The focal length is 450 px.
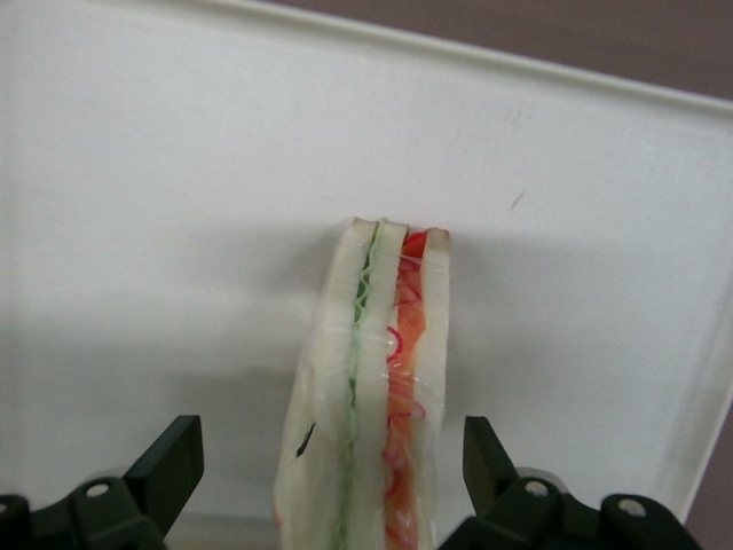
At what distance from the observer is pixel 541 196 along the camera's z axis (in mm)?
206

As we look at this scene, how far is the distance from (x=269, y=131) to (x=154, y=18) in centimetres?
6.1

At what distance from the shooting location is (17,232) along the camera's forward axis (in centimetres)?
19.1

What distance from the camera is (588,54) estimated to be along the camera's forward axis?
19.3cm

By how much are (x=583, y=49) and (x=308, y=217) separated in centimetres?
14.1

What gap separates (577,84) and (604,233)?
70mm

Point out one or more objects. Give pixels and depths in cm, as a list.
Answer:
- cream tray (172, 172): 19.1 cm
- sandwich (372, 377): 14.6 cm

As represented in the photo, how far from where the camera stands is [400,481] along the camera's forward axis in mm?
147

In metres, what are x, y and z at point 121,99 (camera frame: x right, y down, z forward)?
(-0.102, -0.075, 0.182)

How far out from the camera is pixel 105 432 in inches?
8.52

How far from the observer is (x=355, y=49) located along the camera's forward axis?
185 mm

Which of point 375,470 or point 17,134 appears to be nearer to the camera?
point 375,470

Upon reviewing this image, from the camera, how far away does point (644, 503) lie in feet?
0.313

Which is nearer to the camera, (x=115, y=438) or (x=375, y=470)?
(x=375, y=470)

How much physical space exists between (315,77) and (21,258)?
151 mm

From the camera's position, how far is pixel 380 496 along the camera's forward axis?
0.147 meters

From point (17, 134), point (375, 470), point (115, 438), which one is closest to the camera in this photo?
point (375, 470)

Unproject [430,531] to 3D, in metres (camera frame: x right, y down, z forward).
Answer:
(0.020, 0.085, 0.149)
